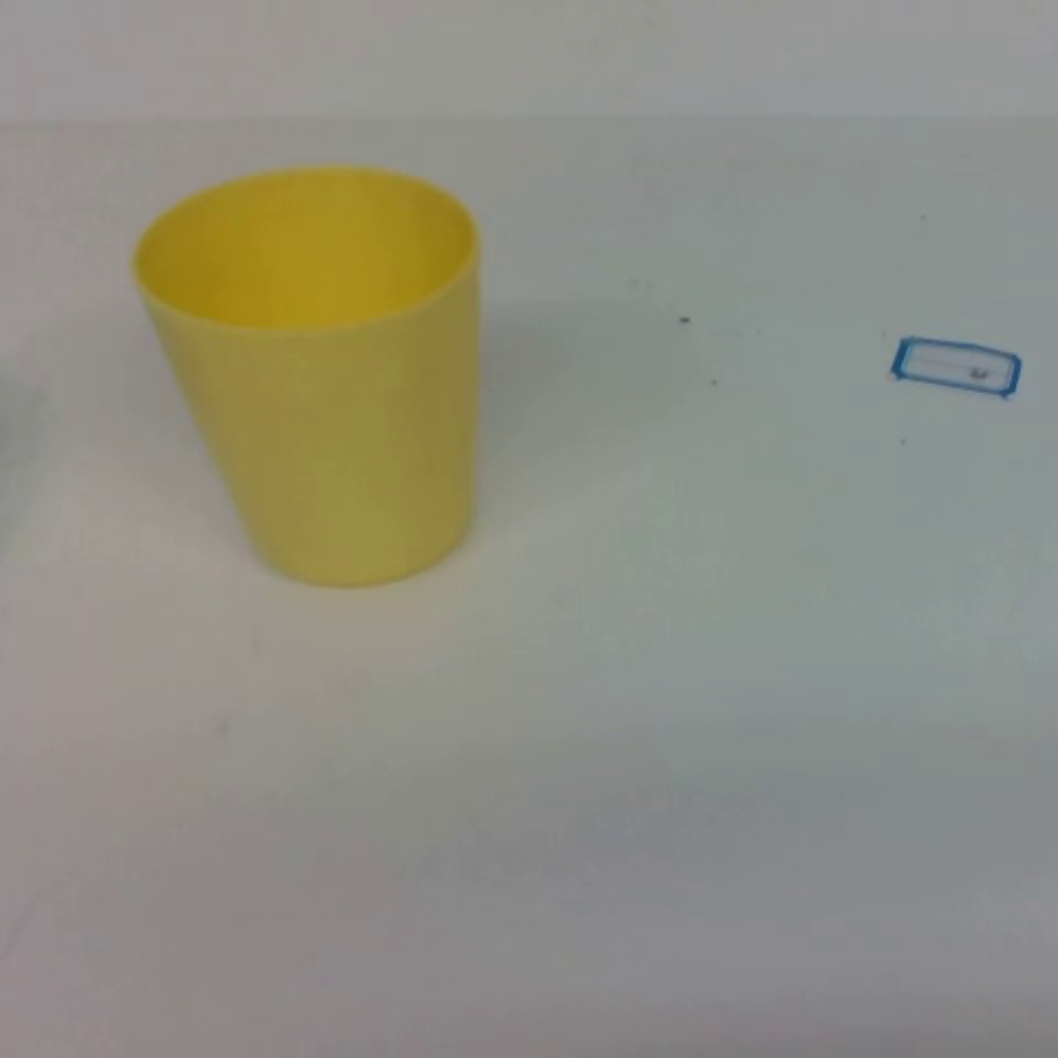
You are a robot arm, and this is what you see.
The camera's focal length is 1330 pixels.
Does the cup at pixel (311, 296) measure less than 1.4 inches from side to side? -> No.
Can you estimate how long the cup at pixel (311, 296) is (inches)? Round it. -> 4
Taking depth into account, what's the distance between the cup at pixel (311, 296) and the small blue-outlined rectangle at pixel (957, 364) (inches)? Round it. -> 8
